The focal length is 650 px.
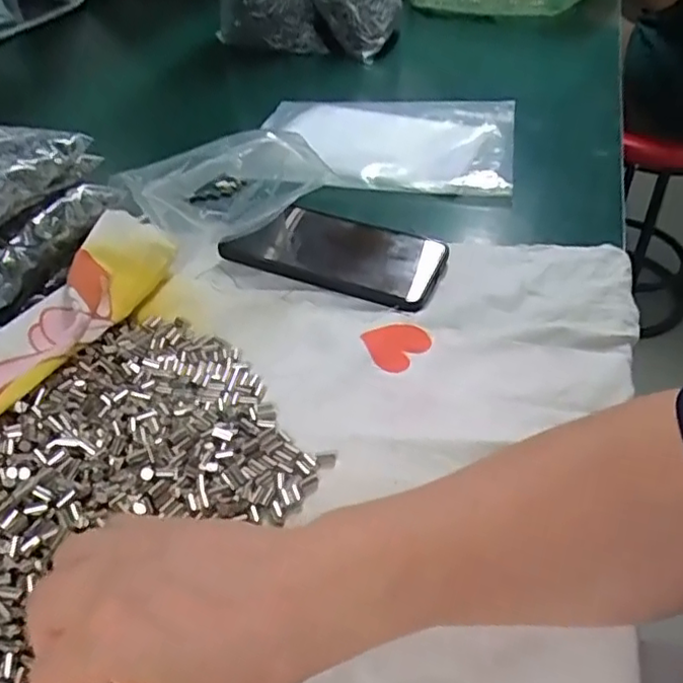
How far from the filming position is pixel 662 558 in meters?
0.252

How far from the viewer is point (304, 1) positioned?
853 mm

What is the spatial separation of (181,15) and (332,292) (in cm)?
71.2

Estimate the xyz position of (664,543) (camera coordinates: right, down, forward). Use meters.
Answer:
(0.125, 0.079, 0.252)

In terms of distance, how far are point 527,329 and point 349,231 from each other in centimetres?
16.5

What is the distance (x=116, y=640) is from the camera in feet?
0.700

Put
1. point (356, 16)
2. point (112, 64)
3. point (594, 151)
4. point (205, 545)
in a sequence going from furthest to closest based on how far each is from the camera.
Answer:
point (112, 64)
point (356, 16)
point (594, 151)
point (205, 545)

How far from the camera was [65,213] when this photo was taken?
46.1 centimetres

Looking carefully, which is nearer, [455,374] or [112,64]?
[455,374]

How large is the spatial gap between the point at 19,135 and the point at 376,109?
0.369 m

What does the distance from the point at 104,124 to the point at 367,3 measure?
469mm

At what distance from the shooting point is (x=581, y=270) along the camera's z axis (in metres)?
0.476

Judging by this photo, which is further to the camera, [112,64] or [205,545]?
[112,64]

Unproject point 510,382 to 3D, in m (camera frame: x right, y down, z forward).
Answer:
(0.102, 0.025, 0.391)

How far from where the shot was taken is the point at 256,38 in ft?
2.854

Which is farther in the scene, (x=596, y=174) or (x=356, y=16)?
(x=356, y=16)

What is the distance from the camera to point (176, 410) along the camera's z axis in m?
0.368

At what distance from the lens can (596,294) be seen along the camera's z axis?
1.486ft

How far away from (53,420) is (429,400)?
0.212 m

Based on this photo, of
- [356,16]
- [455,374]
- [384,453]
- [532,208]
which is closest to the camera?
[384,453]

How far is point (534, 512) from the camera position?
0.840 feet

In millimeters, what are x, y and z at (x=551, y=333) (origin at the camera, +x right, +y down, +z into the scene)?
(137, -5, 422)

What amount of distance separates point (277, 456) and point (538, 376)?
0.167m
